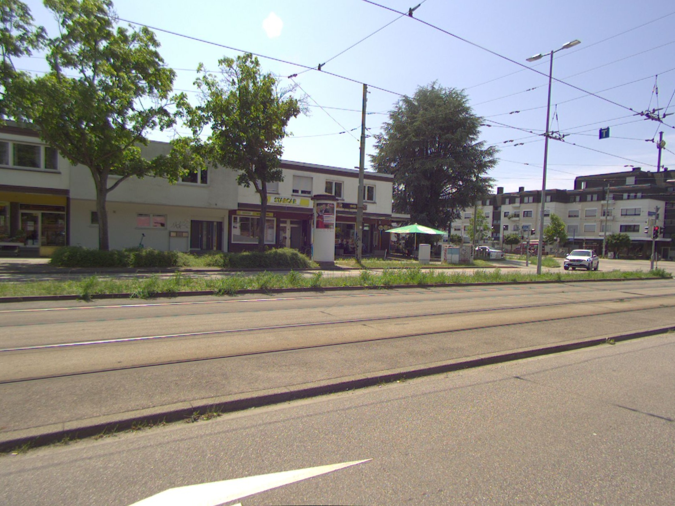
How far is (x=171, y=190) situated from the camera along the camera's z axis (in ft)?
86.0

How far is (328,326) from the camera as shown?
7.33 metres

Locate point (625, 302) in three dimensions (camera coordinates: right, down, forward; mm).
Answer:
(8222, 1358, 12287)

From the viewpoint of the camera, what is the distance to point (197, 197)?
2712cm

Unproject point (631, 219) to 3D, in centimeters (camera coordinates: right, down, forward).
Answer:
(5137, -557, 7527)

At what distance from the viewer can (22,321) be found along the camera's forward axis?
6.59 meters

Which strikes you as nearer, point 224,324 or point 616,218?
point 224,324

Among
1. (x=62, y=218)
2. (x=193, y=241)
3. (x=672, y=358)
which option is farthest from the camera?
(x=193, y=241)

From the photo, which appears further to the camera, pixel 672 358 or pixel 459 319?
pixel 459 319

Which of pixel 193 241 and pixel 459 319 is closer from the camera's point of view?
pixel 459 319

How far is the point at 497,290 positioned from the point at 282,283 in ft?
23.4

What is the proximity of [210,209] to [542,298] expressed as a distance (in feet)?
76.4

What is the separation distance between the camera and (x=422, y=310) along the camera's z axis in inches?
367

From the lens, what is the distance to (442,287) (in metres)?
14.3

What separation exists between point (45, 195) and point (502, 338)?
27.0 meters

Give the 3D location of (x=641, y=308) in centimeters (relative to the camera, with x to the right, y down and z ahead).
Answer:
(794, 138, 1126)

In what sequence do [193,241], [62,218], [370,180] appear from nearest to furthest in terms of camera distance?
[62,218], [193,241], [370,180]

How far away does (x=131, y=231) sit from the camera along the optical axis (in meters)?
26.8

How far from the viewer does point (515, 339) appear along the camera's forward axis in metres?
6.85

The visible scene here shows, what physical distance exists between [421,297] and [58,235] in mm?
23978

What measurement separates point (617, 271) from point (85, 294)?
2513cm

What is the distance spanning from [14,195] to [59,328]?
2302 cm

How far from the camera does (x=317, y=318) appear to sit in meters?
7.97
